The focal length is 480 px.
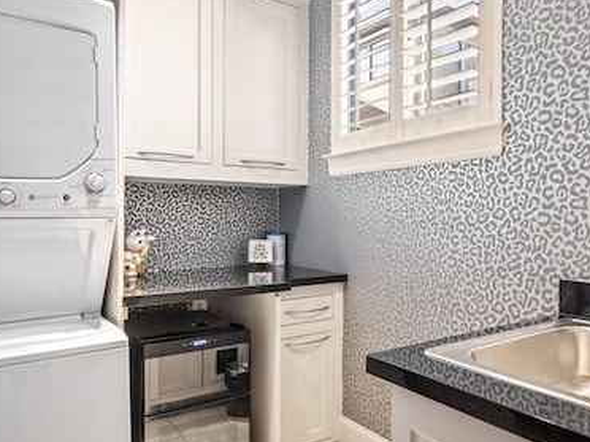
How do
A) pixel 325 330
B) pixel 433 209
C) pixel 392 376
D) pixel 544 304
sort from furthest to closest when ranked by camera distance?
pixel 325 330
pixel 433 209
pixel 544 304
pixel 392 376

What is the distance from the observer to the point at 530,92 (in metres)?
1.60

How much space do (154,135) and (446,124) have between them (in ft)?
4.20

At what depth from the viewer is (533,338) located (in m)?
1.27

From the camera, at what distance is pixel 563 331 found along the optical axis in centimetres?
132

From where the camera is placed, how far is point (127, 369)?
1500 mm

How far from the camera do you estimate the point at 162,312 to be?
240 cm

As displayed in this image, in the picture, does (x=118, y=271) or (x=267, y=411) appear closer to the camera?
(x=118, y=271)

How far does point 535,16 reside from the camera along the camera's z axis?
5.17 ft

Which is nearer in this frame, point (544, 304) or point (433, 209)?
point (544, 304)

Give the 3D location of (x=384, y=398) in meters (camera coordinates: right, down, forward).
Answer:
(0.42, 0.83, 2.19)

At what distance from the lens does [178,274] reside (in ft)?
8.07

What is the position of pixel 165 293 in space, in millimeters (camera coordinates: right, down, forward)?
(-501, 286, 1859)

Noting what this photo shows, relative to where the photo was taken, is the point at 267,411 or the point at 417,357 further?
the point at 267,411

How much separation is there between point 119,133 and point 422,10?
1291 mm

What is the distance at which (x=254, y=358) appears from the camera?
7.41 ft

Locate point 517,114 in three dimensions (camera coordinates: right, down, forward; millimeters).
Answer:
(771, -365, 1635)

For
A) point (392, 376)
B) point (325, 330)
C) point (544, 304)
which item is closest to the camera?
point (392, 376)

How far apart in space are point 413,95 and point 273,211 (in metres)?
1.21

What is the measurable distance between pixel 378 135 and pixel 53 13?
1345 mm

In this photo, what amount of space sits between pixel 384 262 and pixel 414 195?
0.35 m

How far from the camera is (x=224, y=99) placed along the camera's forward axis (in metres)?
2.38

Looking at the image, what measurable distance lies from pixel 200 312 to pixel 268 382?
0.52 m
